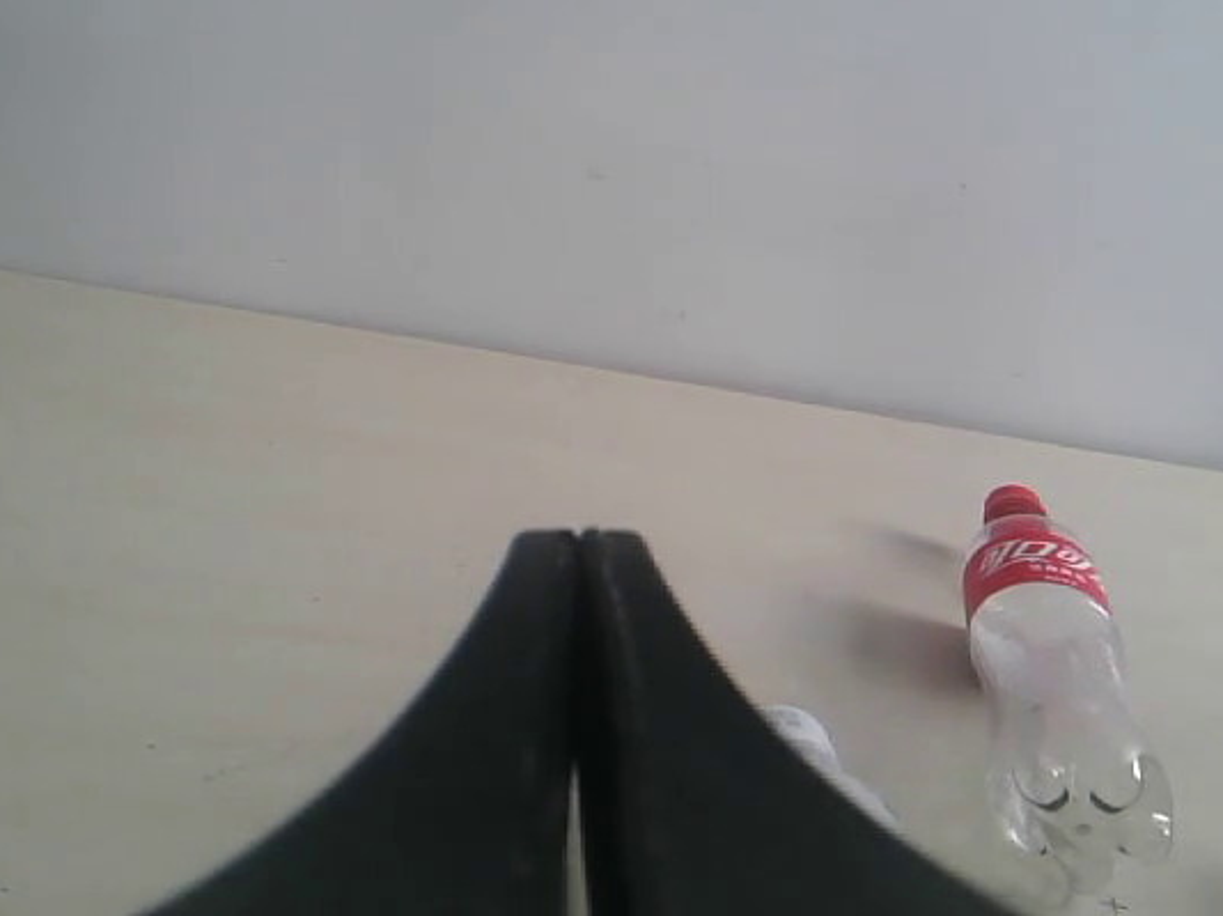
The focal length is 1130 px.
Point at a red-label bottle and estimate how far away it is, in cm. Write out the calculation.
Pixel: (1052, 666)
Opposite edges: (989, 709), (1126, 664)
Size in pixels = sqrt((1126 - 989)^2 + (709 - 664)^2) = 144 px
True size: about 5.1 cm
Depth = focal length * true size / size in pixels = 1130 * 5.1 / 144 = 40.0 cm
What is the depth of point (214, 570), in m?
0.455
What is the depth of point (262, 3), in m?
0.614
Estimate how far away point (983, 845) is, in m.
0.416
